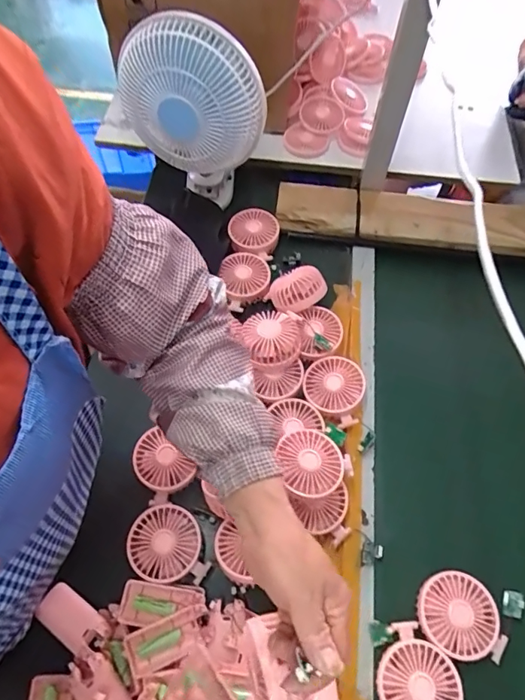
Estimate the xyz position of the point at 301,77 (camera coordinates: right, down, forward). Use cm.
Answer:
(8.2, -57.5, 99.4)

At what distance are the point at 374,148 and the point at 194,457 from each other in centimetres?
75.7

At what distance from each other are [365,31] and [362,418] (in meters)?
0.977

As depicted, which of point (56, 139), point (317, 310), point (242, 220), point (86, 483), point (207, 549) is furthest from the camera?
point (242, 220)

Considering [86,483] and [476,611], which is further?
[476,611]

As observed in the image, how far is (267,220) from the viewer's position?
33.20 inches

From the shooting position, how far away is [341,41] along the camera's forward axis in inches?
40.02

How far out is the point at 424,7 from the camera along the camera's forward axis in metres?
0.569

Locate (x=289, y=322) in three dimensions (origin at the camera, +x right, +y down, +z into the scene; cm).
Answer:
(4.0, -4.0, 69.1)

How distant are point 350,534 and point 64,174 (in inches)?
21.11

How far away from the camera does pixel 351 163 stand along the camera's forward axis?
0.915 meters

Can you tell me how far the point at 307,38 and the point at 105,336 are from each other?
2.886 feet

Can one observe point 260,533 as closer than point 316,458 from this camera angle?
Yes

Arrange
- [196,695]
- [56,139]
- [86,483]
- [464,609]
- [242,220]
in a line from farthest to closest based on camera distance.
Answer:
[242,220]
[464,609]
[86,483]
[196,695]
[56,139]

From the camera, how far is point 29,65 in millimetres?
239

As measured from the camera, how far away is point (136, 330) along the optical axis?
0.350m

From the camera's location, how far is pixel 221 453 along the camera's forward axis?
1.211 feet

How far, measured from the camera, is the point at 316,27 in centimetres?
93.6

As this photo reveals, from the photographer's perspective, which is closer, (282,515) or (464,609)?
(282,515)

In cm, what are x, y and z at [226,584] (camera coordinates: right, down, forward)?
(-4.5, 29.2, 58.6)

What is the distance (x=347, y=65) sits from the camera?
106.1 cm

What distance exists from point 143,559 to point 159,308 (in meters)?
0.368

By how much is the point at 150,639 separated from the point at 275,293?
0.498 meters
